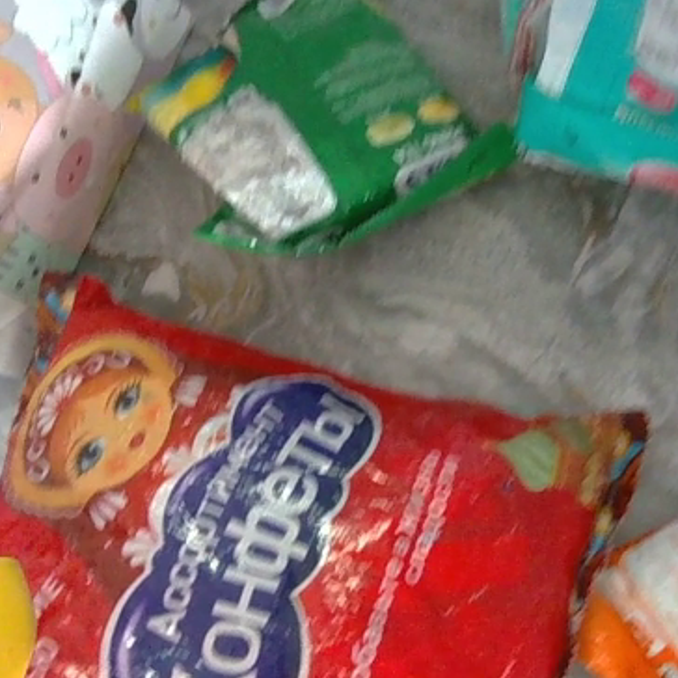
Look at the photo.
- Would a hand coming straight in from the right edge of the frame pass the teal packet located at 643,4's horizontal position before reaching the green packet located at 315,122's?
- Yes
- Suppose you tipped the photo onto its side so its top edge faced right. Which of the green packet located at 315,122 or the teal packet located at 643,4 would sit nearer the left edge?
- The green packet
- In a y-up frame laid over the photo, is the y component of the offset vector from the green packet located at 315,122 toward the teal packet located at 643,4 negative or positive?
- Positive
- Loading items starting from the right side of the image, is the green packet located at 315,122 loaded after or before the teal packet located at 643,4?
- After
